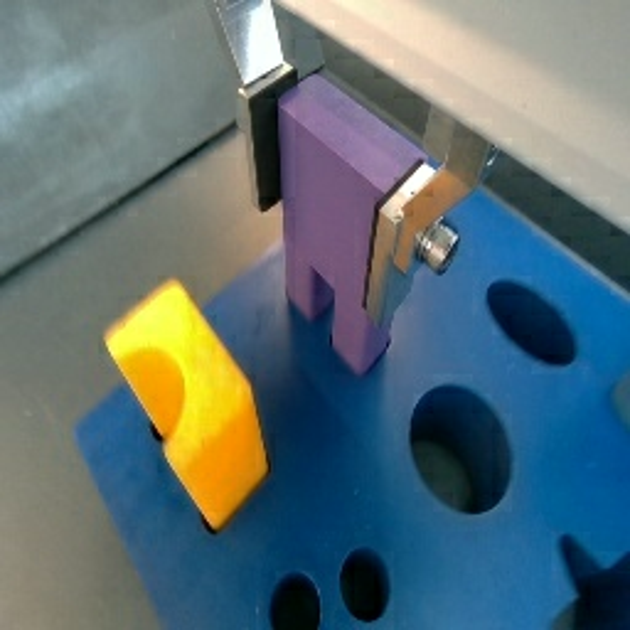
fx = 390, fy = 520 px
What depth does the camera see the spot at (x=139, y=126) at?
30.4 centimetres

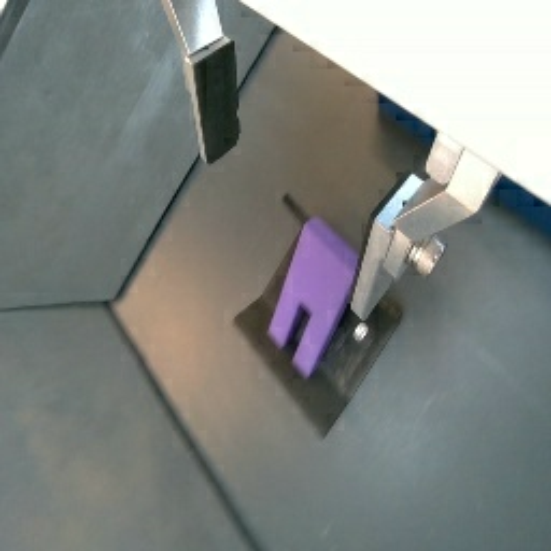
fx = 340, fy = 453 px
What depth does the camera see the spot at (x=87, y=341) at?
40.9 centimetres

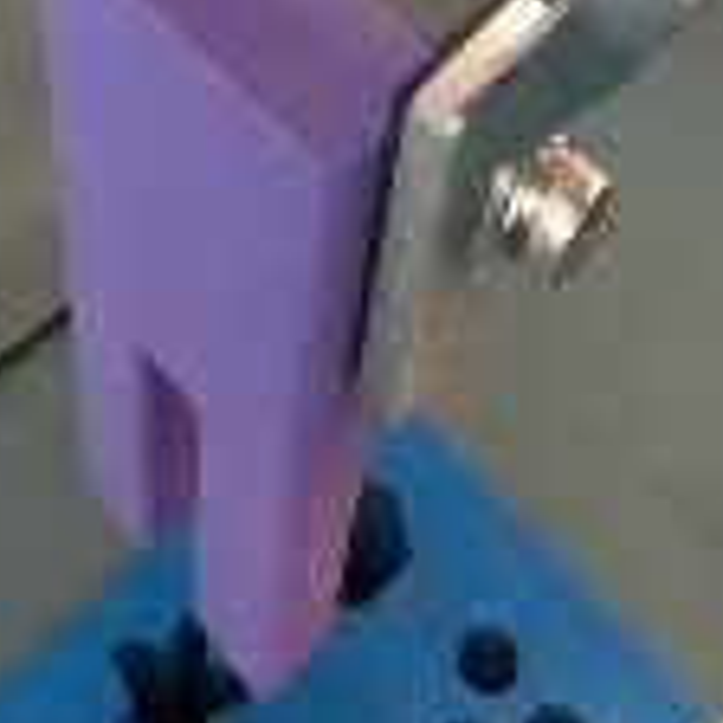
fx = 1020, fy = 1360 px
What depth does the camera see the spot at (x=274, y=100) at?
11.9 centimetres

